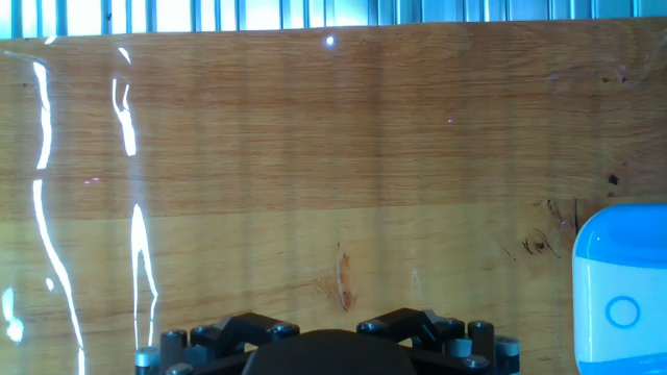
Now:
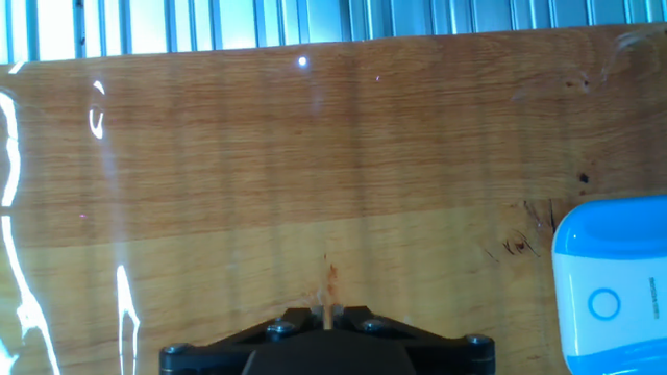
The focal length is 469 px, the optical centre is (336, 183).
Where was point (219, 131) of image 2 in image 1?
[239, 114]
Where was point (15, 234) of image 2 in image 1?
[44, 205]
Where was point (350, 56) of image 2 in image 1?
[375, 41]
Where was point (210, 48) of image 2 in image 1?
[233, 28]
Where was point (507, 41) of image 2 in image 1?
[542, 31]
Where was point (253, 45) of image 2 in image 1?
[277, 26]
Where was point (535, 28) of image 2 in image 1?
[573, 18]
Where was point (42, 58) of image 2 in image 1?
[69, 33]
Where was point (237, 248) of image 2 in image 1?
[252, 231]
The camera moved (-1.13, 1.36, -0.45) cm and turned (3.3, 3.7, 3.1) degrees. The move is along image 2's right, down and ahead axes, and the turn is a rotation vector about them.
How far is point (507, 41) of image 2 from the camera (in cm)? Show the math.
Same point in image 1: (542, 31)
Lens distortion: small
Without the rotation = (542, 31) rotated by (-3.3, -3.7, -3.1) degrees = (496, 54)
Parallax in y = 54 - 41 = 13 px
Pixels from centre = 54 - 183 = -129 px
Depth = (focal length × move down - pixels from centre × move ahead) / parallax = (469 × 1.36 - (-129) × (-0.45)) / 13 = (637.84 - 58.05) / 13 = 579.79 / 13 = 44.6 cm
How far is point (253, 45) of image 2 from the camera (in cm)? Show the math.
Same point in image 1: (277, 26)
Lens distortion: small
Without the rotation = (277, 26) rotated by (-3.3, -3.7, -3.1) degrees = (240, 58)
Parallax in x = 240 - 253 = -13 px
Pixels from centre = 240 - 336 = -96 px
Depth = (focal length × move right - pixels from centre × move ahead) / parallax = (469 × (-1.13) - (-96) × (-0.45)) / (-13) = (-529.97 - 43.2) / (-13) = -573.17 / (-13) = 44.1 cm
